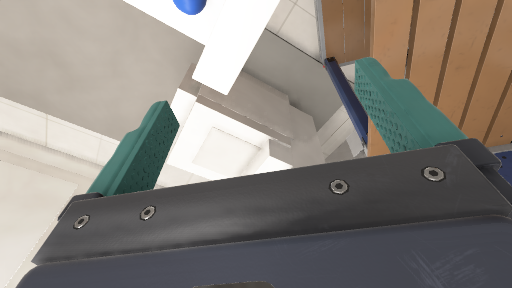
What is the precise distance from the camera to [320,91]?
1.443 m

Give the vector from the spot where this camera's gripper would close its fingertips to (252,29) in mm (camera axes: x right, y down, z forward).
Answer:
(-6, -124, 182)

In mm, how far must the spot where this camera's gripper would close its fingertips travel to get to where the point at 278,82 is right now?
1306

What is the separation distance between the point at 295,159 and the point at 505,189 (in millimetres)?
981

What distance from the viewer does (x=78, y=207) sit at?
0.247 feet

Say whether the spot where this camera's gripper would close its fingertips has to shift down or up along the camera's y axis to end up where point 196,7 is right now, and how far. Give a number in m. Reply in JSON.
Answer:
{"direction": "up", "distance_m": 0.189}

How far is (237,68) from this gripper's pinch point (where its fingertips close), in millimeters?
234

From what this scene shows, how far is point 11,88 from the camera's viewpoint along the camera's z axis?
57.40 inches

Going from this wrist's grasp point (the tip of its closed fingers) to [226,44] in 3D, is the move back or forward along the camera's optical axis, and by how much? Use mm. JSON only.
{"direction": "forward", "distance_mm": 195}

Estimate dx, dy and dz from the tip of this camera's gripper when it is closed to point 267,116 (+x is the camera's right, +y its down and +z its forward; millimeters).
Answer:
(51, -98, 993)

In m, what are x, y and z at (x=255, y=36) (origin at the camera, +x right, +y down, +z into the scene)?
(-0.001, -0.146, 0.338)

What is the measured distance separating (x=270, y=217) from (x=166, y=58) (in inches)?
56.76

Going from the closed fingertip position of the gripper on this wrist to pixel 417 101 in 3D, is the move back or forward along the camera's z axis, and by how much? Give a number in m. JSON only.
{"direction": "back", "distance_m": 0.054}

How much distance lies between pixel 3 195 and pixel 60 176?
0.290 m

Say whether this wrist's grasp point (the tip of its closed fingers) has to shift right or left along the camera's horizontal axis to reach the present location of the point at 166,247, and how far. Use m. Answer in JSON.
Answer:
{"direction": "left", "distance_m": 0.023}

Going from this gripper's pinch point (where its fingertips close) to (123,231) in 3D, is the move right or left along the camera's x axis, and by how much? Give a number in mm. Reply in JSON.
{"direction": "left", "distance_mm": 36}

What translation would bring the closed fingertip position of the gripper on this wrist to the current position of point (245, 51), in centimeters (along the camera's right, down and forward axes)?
(-1.7, -10.2, 20.1)

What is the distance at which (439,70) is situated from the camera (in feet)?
1.676

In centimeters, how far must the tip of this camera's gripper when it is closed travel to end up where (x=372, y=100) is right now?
6.3

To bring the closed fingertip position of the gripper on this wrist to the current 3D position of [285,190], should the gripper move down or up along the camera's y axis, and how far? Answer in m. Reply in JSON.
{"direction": "down", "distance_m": 0.041}
